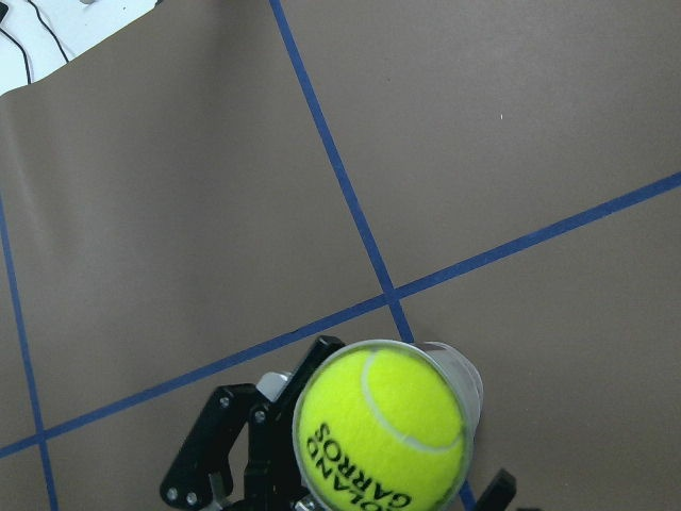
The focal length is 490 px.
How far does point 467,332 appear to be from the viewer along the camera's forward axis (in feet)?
1.311

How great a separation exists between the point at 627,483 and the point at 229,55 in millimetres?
516

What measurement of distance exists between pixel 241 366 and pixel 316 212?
0.159 metres

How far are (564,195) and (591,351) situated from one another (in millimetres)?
123

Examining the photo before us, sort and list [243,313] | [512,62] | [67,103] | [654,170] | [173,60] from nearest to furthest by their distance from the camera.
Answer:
1. [654,170]
2. [512,62]
3. [243,313]
4. [173,60]
5. [67,103]

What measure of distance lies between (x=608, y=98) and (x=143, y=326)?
0.469m

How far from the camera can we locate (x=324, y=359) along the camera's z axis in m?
0.240

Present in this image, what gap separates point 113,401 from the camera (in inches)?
19.39

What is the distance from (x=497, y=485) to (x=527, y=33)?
365 mm

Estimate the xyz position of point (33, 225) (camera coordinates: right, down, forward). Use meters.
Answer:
(-0.349, -0.032, 0.557)

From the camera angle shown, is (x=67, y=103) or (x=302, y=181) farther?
(x=67, y=103)

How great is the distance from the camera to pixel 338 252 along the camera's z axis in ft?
1.453

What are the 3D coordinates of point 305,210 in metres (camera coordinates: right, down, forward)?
(-0.032, -0.041, 0.458)

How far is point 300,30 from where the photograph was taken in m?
0.487

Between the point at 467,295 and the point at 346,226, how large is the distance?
0.122 m

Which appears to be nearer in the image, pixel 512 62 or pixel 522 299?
pixel 522 299

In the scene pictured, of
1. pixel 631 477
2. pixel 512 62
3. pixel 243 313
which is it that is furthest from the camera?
pixel 243 313

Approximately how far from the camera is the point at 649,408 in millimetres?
354

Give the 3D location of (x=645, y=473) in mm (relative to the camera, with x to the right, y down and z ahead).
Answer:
(218, 157, 349)

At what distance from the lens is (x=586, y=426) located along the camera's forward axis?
0.364m

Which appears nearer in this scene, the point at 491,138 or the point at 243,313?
the point at 491,138

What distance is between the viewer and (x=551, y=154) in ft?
1.311

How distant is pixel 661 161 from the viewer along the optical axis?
1.231 ft
